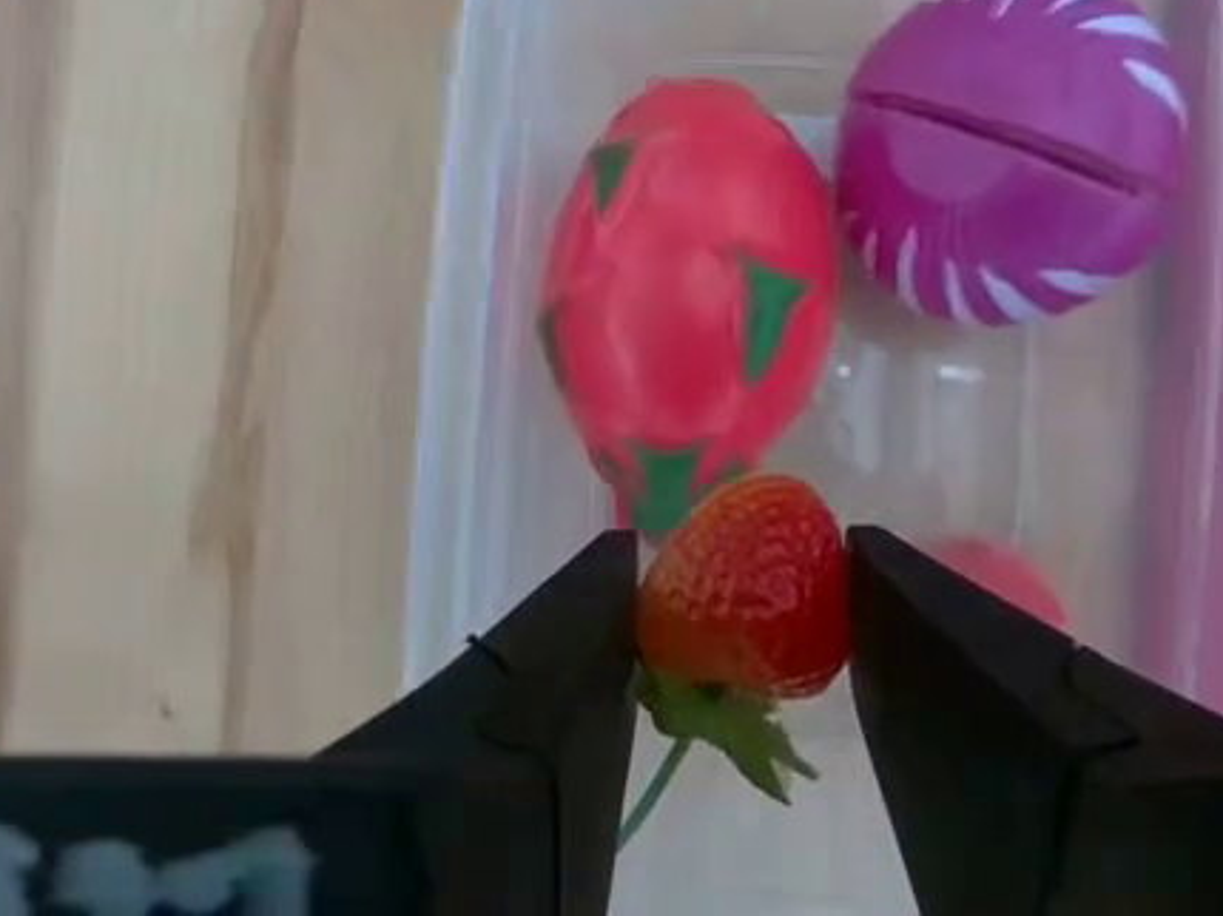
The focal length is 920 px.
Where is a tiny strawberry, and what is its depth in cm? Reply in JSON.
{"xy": [743, 593], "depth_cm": 9.5}
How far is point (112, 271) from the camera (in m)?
0.18
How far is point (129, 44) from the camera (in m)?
0.18
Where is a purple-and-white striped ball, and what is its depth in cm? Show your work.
Pixel: (1016, 118)
Edges: (837, 146), (1181, 146)
Size in the image = 1181 - 837 = 344 px
True size ≈ 5.0 cm
Depth = focal length × true size / size in the image = 920 × 5.0 / 344 = 13.4 cm
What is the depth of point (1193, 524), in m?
0.17
